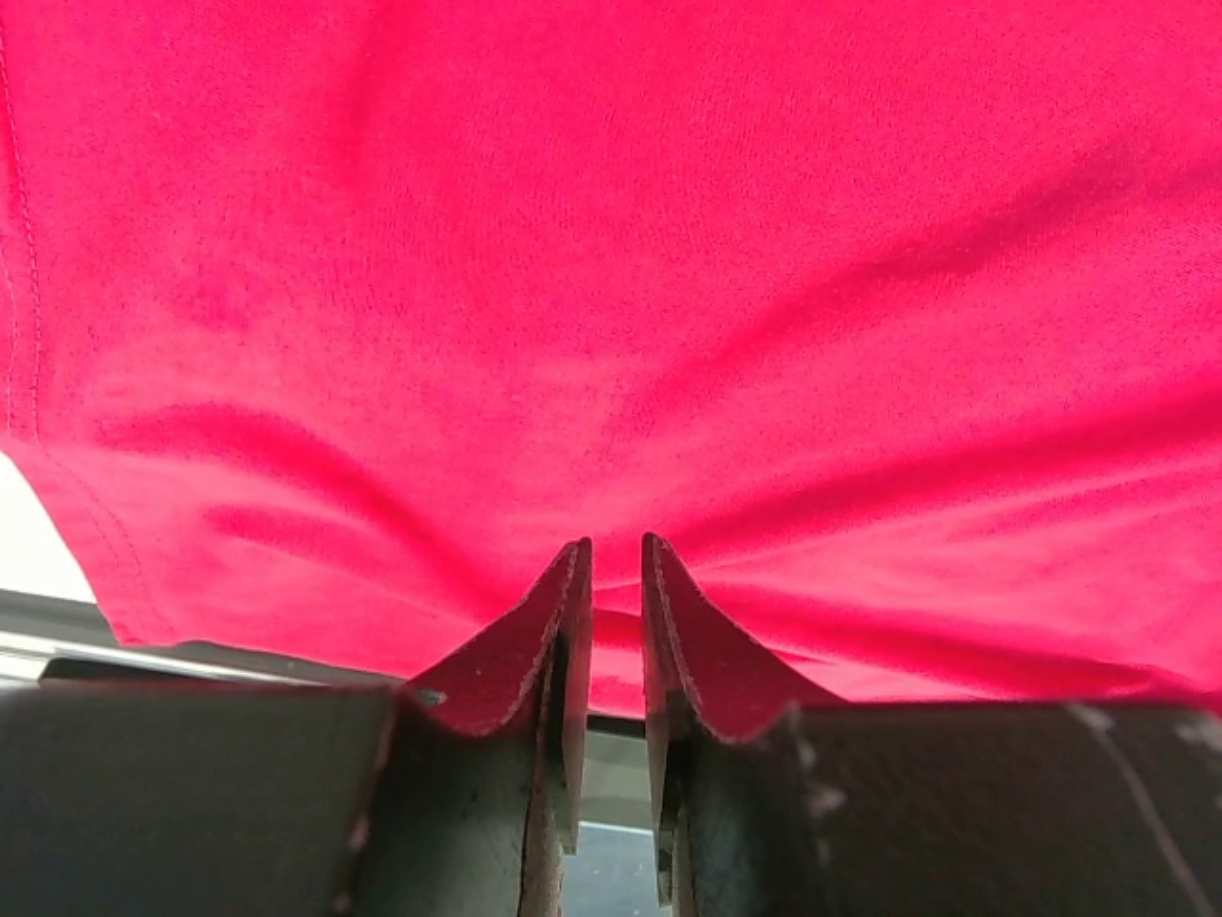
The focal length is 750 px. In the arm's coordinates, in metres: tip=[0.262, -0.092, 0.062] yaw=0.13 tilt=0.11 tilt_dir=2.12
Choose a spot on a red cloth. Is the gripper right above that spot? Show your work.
Red cloth: at (405, 297)
Going straight down, the gripper lands at: (624, 387)
Gap right in the picture ≈ -0.050 m
Gap up in the picture ≈ 0.026 m
Picture right, in the arm's axes = (cos(yaw), sin(yaw)) = (cos(0.13), sin(0.13)) = (0.992, 0.130)
Picture up, in the arm's axes = (-sin(yaw), cos(yaw)) = (-0.130, 0.992)
Move = gap right · picture right + gap up · picture up = -0.050 · (0.992, 0.130) + 0.026 · (-0.130, 0.992) = (-0.053, 0.019) m
Goal = tip + move = (0.262, -0.092) + (-0.053, 0.019) = (0.209, -0.073) m
Distance to move = √((-0.053)² + 0.019²) = 0.056 m
Lined up (within 0.02 m)? 0.056 ≥ 0.02, so no
